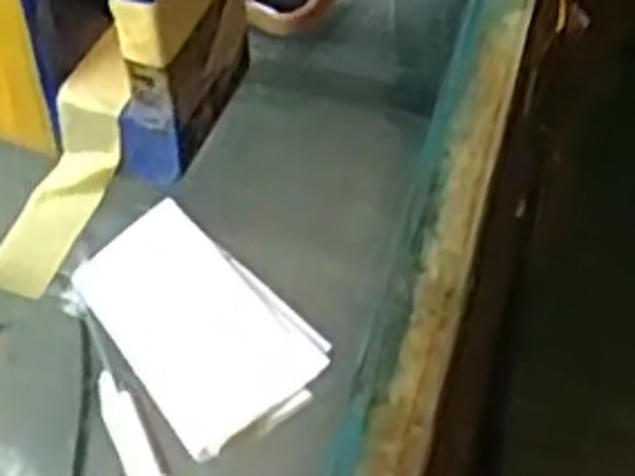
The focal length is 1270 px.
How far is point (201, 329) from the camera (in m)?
0.330
